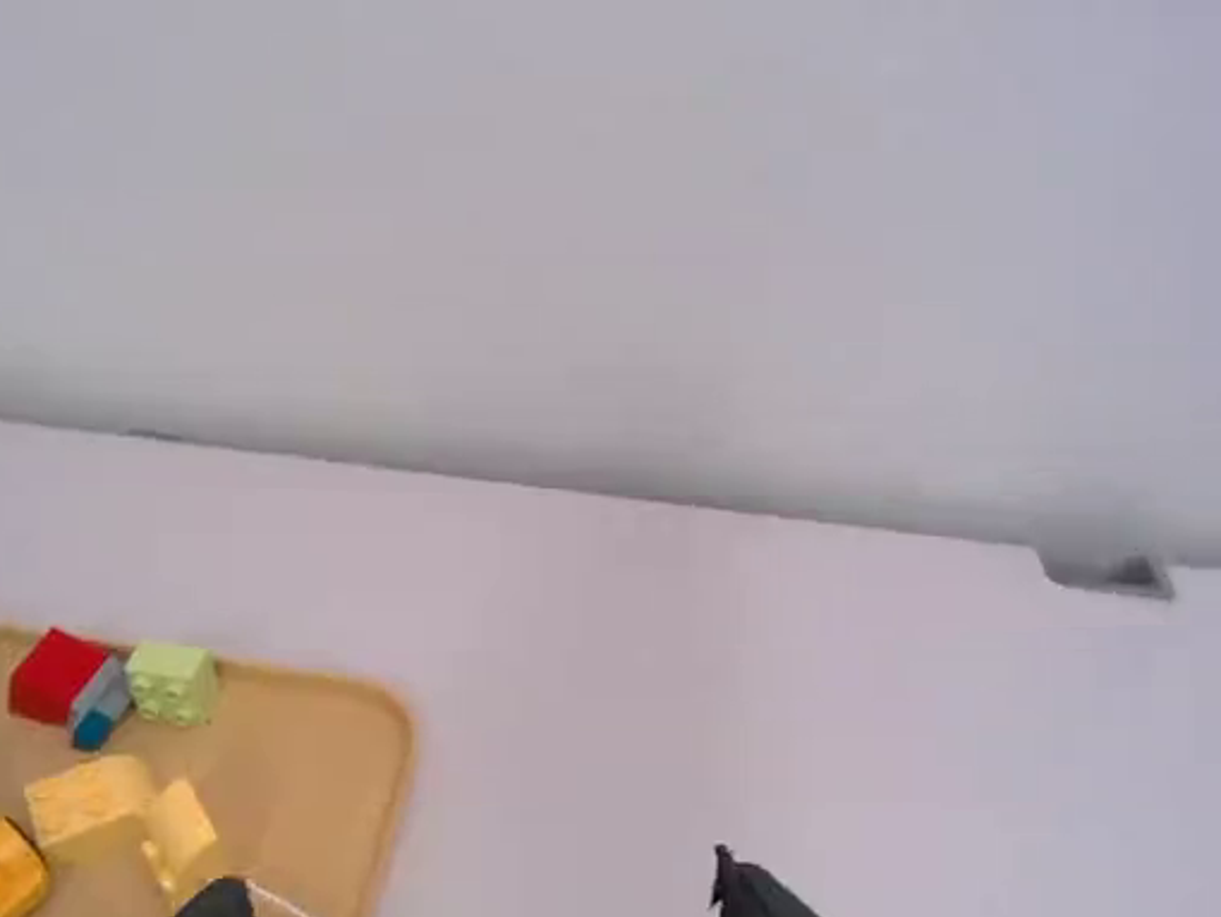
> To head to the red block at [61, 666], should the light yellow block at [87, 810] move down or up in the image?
up
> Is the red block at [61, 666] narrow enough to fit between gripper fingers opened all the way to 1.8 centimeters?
no
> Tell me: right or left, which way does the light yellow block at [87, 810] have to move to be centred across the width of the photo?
right
